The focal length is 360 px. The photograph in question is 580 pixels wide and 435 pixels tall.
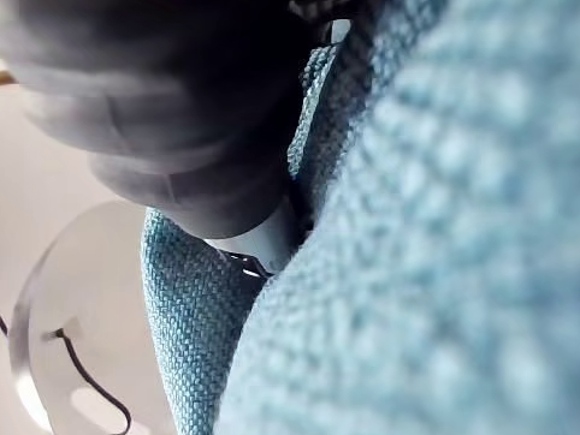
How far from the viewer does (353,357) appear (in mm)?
40

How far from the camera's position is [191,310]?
3.72 inches

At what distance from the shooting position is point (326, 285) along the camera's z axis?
0.046 meters

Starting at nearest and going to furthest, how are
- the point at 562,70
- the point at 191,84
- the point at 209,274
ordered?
the point at 562,70, the point at 191,84, the point at 209,274

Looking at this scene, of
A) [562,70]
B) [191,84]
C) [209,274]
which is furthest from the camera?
[209,274]

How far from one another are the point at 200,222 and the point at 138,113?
23mm

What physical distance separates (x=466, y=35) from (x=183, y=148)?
0.043 meters

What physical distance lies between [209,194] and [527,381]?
5.3 cm

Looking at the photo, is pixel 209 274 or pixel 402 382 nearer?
pixel 402 382

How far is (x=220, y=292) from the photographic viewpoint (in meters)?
0.092

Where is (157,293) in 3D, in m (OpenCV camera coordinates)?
(-0.035, 0.020, 0.100)

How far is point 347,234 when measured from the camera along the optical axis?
0.155 ft

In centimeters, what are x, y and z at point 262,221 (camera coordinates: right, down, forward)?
(-0.5, 0.1, 7.3)

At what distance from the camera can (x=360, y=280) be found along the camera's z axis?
0.143 feet

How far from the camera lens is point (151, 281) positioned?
0.101m

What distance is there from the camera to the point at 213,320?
0.092 metres

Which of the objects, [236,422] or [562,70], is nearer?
[562,70]

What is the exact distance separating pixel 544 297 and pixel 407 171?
0.019m

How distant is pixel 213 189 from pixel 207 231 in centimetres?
1.1

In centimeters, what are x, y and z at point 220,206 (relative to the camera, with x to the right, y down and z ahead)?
(-1.2, -0.2, 6.7)

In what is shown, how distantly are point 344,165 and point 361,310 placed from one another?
0.021 metres

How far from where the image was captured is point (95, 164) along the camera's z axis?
6.6cm

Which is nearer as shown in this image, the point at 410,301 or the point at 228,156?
the point at 410,301
